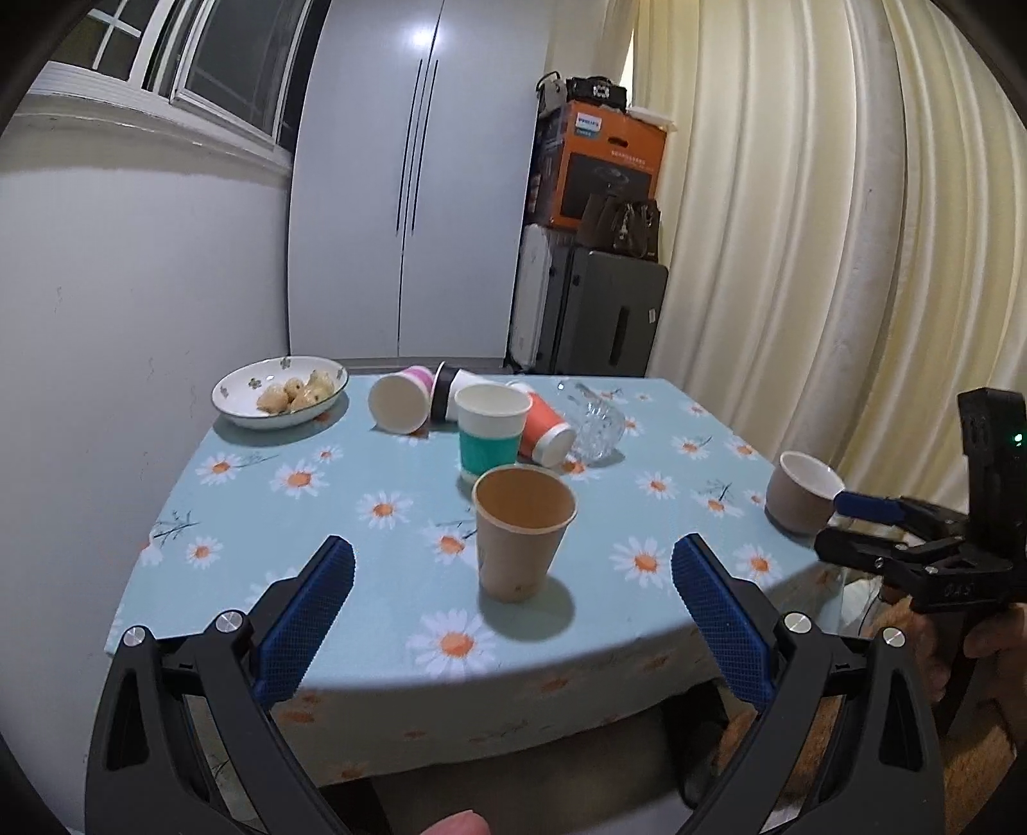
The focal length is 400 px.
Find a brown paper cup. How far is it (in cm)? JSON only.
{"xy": [526, 509], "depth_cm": 29.7}
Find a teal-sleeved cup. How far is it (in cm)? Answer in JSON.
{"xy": [497, 439], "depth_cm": 37.4}
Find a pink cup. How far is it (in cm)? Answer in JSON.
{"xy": [401, 398], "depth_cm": 46.3}
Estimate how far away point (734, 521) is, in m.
0.40
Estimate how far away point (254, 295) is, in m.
1.12
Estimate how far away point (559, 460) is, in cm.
46.3
